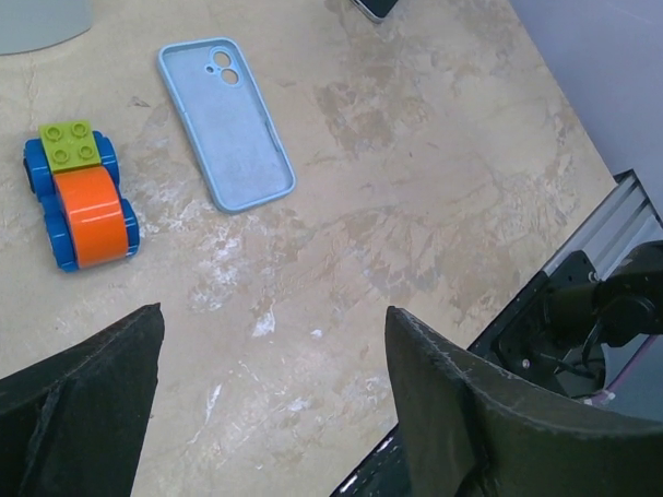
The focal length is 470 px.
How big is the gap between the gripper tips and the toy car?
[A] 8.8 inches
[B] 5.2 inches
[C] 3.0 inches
A
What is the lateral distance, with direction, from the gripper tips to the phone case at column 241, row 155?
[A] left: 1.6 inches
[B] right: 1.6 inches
A
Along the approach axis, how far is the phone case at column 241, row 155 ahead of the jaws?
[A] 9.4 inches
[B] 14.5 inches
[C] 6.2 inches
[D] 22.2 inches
A
